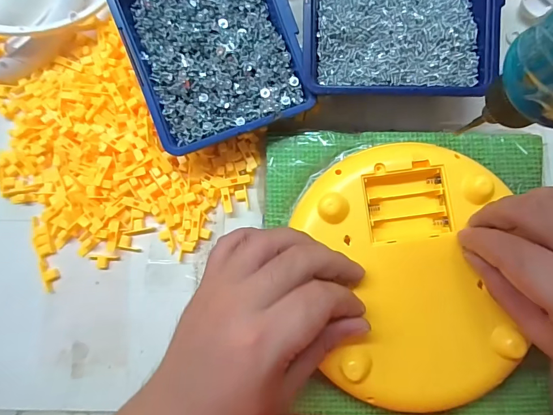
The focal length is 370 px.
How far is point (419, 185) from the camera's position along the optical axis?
0.862 ft

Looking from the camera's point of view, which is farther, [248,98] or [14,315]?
[14,315]

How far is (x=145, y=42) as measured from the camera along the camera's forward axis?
280 millimetres

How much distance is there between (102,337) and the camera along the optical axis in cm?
32.2

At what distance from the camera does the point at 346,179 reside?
10.06 inches

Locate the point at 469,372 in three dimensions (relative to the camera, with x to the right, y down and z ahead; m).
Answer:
(0.130, 0.109, 0.248)

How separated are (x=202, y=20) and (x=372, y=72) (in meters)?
0.140

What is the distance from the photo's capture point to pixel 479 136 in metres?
0.287

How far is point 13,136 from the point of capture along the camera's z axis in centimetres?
32.9

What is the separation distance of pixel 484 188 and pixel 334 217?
0.103m

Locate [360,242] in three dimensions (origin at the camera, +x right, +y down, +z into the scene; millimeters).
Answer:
(59, 23, 253)

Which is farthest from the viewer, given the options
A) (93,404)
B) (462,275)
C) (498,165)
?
(93,404)

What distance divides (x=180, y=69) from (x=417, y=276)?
0.755 feet

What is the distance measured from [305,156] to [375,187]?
66 millimetres

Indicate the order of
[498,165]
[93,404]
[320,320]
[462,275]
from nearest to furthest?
[320,320], [462,275], [498,165], [93,404]

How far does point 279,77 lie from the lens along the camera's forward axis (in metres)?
0.279

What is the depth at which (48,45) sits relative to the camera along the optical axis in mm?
325

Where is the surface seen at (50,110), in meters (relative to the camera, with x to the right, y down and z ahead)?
(-0.187, -0.083, 0.321)

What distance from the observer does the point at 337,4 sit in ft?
0.882

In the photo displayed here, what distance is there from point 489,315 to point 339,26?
22.8 centimetres

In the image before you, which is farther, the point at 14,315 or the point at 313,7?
the point at 14,315

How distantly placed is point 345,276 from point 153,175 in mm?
178

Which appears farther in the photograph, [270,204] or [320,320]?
[270,204]
